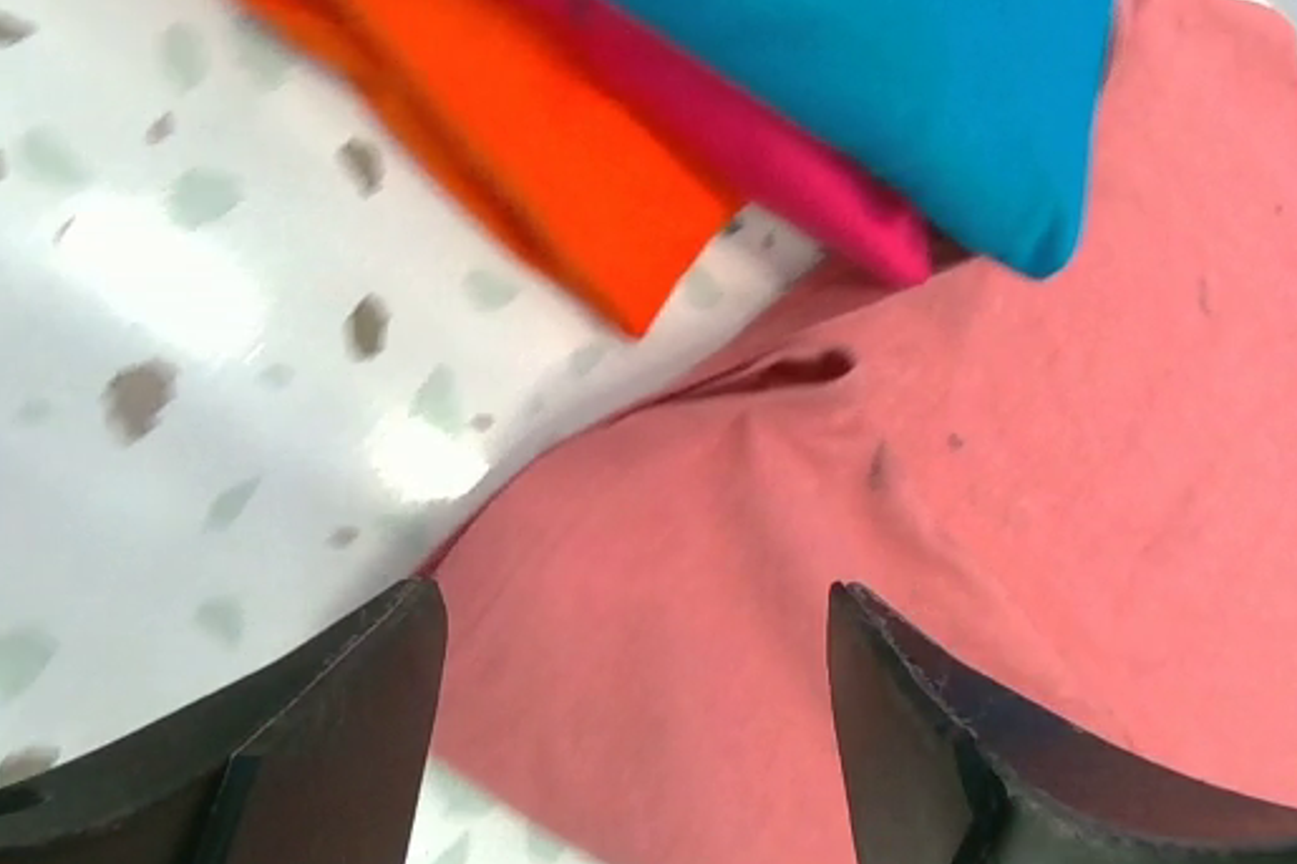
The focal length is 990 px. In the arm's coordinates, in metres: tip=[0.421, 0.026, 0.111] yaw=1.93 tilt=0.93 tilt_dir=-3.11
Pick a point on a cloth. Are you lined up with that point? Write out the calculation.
Cloth: at (1164, 482)
Where the gripper would land if it went straight down: (484, 548)
Offset right in the image ~ 0.239 m
Offset up in the image ~ 0.015 m
Image right, in the arm's axes = (cos(yaw), sin(yaw)) = (cos(1.93), sin(1.93)) = (-0.352, 0.936)
Image up, in the arm's axes = (-sin(yaw), cos(yaw)) = (-0.936, -0.352)
Move = offset right * image right + offset up * image up = 0.239 * (-0.352, 0.936) + 0.015 * (-0.936, -0.352) = (-0.098, 0.218) m
Goal = tip + move = (0.421, 0.026) + (-0.098, 0.218) = (0.323, 0.244) m
Distance to move = sqrt((-0.098)**2 + 0.218**2) = 0.239 m
Lined up (within 0.02 m)? 0.239 >= 0.02, so no
